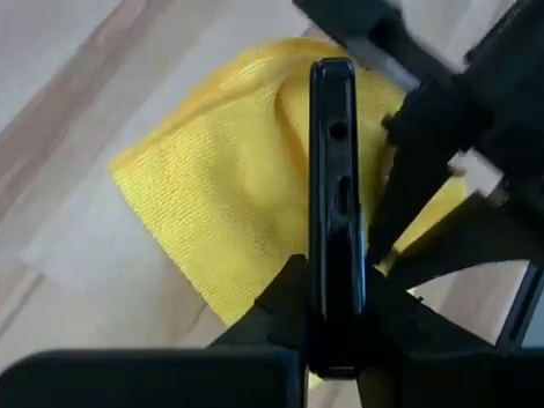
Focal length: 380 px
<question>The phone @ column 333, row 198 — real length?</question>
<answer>Approx. 7.0 cm.</answer>
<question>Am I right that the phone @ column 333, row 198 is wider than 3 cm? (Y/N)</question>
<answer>N.</answer>
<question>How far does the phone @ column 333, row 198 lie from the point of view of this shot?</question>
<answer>Approx. 8.0 cm.</answer>
